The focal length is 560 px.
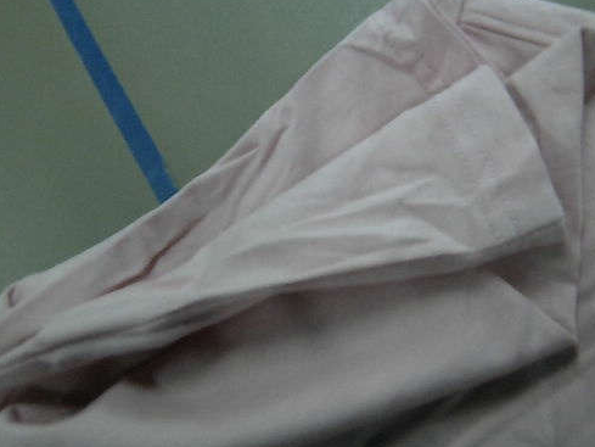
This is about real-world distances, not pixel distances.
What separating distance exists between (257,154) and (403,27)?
6.8 cm

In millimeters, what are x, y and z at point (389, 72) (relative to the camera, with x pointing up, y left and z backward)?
(52, -32, -189)

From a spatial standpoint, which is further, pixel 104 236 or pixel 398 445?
pixel 104 236

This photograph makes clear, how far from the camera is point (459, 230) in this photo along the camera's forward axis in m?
0.15

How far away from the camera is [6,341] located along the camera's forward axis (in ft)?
0.65

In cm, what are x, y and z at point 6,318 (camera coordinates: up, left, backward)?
(-3.2, 9.9, -19.9)

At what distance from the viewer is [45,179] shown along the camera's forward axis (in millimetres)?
238

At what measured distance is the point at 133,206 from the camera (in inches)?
8.69

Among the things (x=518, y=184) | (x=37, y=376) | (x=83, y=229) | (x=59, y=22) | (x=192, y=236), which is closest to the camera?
(x=518, y=184)

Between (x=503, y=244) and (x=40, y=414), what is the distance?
5.85 inches

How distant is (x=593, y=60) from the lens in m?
0.17

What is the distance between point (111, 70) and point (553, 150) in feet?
0.58

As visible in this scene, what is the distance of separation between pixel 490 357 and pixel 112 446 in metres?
0.11

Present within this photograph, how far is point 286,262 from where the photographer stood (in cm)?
15.8

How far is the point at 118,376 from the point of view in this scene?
18.2 centimetres

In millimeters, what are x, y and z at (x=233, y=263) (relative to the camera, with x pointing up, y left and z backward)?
(-11, 18, -164)

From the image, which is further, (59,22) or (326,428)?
(59,22)

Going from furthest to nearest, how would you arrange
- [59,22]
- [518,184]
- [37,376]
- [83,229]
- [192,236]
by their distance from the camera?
[59,22]
[83,229]
[192,236]
[37,376]
[518,184]

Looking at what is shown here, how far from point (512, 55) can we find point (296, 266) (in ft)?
0.33

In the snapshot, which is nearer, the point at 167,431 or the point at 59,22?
the point at 167,431

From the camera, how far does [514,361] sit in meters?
0.15

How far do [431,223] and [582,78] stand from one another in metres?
0.07

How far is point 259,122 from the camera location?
199 millimetres
